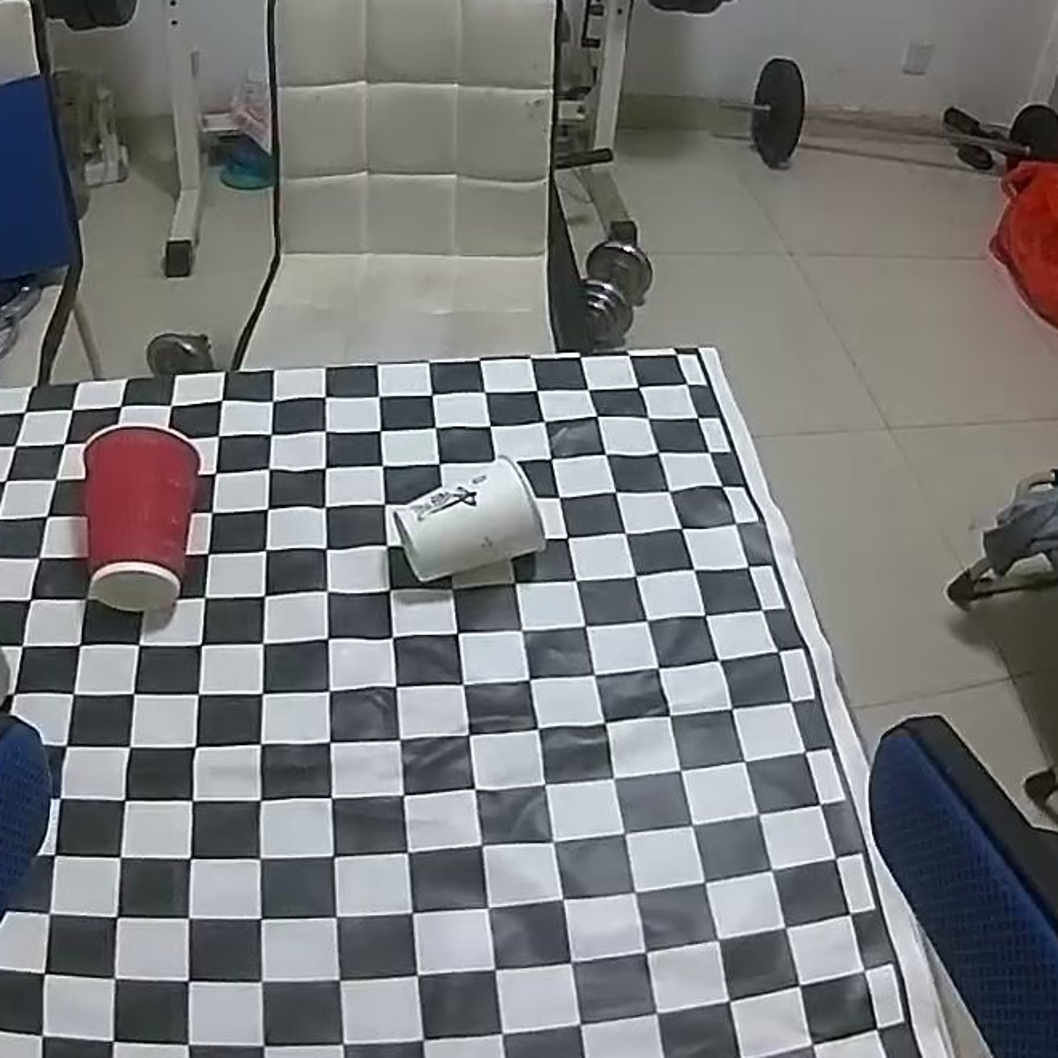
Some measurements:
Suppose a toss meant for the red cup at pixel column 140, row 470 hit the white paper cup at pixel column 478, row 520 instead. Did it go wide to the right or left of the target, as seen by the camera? Right.
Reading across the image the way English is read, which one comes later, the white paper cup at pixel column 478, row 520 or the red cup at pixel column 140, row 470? The white paper cup.
